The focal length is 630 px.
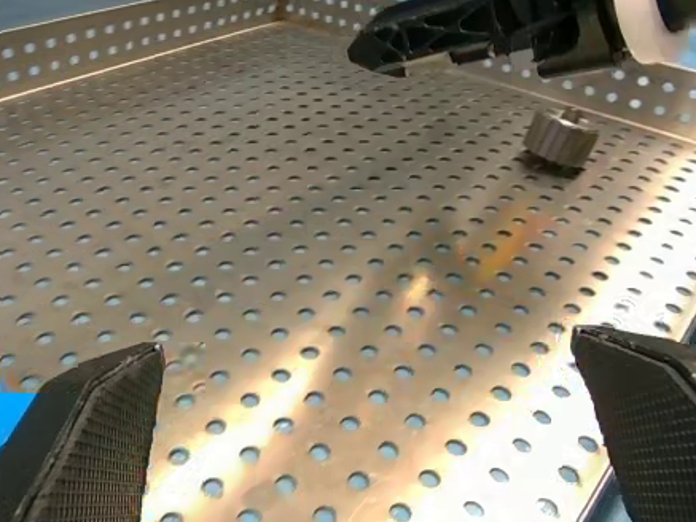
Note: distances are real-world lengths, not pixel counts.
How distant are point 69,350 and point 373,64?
0.573ft

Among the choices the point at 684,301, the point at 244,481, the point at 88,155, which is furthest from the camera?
the point at 88,155

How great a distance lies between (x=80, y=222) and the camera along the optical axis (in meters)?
0.263

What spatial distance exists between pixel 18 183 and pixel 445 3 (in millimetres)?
207

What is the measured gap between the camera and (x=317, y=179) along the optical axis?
0.314m

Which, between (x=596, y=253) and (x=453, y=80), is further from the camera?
(x=453, y=80)

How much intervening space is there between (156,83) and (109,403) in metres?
0.349

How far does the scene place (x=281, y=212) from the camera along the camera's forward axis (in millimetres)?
289

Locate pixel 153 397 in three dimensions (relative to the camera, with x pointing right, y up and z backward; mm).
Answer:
(-31, -22, -98)

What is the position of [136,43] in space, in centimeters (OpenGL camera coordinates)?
(-14.6, 15.0, -42.5)

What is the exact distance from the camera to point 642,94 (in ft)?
1.290

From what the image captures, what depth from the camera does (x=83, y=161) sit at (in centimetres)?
30.4

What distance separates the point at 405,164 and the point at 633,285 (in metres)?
0.125

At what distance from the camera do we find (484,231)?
0.941 feet

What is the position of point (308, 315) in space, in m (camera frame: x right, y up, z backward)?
(-0.015, -0.021, -0.235)

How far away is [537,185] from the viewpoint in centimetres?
32.4

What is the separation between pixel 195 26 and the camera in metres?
0.460

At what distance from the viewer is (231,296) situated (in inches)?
9.40

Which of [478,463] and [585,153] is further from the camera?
[585,153]

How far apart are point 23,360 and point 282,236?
0.115 m

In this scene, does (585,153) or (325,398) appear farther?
(585,153)

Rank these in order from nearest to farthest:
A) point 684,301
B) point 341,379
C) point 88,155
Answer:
point 341,379 < point 684,301 < point 88,155

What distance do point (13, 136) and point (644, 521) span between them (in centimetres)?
34.0
